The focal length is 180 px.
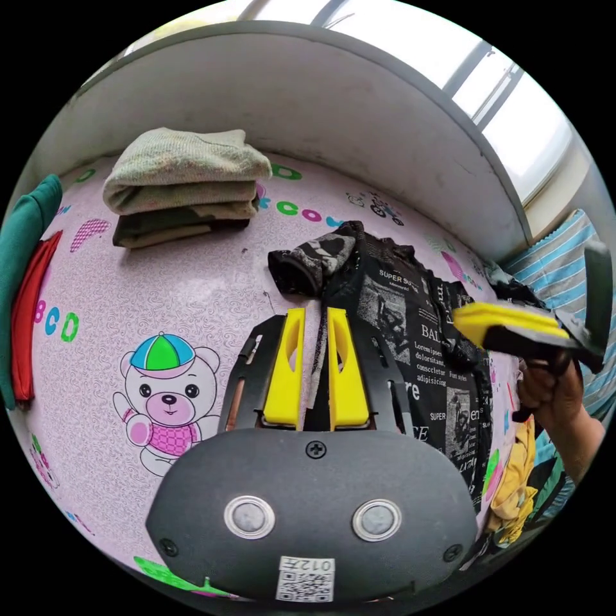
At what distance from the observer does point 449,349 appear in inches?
12.33

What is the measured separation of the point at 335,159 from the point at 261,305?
1.954ft

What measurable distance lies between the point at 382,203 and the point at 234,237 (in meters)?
0.524

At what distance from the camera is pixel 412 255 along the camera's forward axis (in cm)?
40.9

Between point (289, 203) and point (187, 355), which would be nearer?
point (187, 355)

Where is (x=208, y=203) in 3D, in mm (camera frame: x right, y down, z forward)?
(-147, -161, 211)

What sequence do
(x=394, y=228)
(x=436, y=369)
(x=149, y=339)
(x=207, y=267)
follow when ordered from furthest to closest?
(x=394, y=228) > (x=436, y=369) > (x=207, y=267) > (x=149, y=339)

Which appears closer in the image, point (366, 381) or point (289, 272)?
point (366, 381)

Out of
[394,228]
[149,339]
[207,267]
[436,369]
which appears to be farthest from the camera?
[394,228]

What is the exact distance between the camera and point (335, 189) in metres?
0.450

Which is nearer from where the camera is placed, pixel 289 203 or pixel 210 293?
pixel 210 293

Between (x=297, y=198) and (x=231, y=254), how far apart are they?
8.87 inches

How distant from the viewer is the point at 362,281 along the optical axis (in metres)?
0.298

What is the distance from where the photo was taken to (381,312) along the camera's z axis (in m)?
0.300

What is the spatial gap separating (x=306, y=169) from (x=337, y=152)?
0.144 meters

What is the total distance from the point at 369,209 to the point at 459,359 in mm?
456

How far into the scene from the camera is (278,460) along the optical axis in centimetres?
4.4

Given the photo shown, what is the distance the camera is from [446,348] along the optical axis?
0.317 metres

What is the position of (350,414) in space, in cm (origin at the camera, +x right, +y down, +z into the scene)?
(1.6, 3.9, 6.4)

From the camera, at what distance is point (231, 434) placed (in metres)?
0.050

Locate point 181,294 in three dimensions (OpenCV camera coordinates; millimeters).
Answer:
(-171, -27, 205)

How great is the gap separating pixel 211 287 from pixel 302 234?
0.618ft

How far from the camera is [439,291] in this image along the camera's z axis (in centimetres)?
40.2
